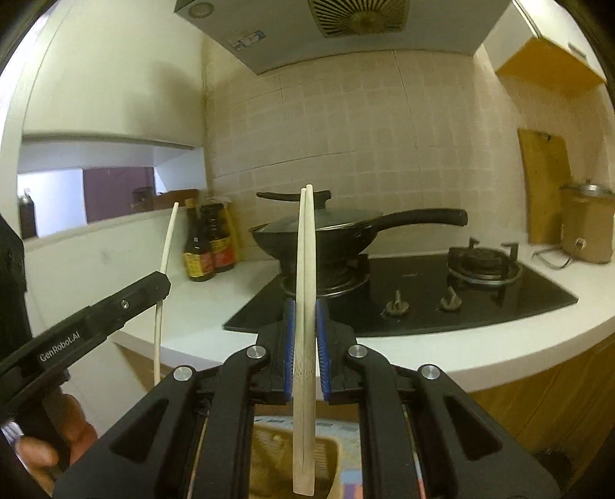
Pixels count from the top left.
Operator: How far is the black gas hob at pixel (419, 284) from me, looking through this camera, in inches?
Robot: 19 inches
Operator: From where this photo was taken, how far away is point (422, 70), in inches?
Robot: 24 inches
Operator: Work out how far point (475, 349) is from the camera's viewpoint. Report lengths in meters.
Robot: 0.24 meters
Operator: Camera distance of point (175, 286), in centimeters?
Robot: 69 centimeters
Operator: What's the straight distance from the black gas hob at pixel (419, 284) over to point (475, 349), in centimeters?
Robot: 24 centimeters
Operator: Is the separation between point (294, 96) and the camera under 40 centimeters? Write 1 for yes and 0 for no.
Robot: 0
